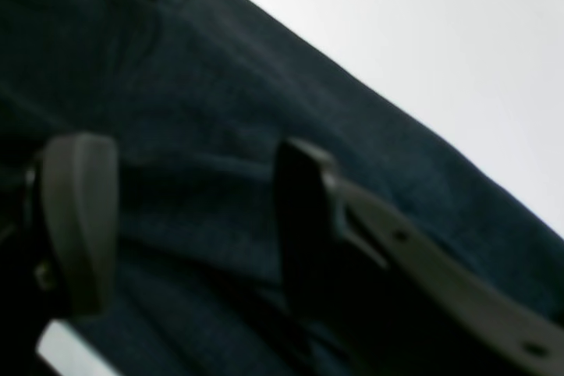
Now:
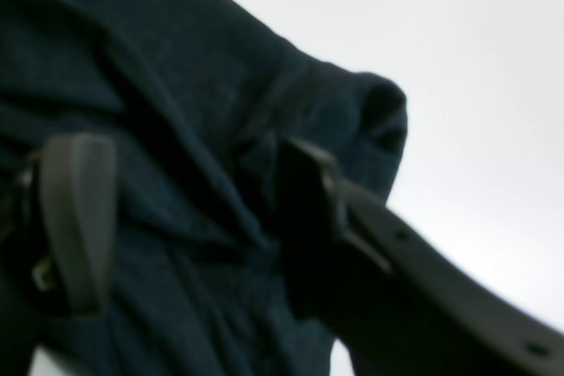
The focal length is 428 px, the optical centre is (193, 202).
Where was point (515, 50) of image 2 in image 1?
out of view
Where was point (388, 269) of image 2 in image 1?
on the gripper
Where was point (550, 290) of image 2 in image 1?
out of view
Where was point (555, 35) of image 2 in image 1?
out of view
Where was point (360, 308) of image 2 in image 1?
on the gripper
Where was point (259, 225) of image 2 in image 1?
out of view
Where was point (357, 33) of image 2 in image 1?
out of view
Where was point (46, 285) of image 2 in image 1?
on the gripper
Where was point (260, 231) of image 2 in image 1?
out of view
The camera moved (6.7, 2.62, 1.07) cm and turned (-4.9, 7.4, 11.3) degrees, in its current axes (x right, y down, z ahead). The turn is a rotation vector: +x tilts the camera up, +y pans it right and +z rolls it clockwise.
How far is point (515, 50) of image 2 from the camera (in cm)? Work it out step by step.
Match in image 1: out of view, so can't triangulate
Estimated depth ≈ 21.6 cm
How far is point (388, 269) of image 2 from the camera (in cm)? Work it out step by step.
Match in image 1: it moves with the camera, so can't triangulate
Estimated depth ≈ 7.1 cm
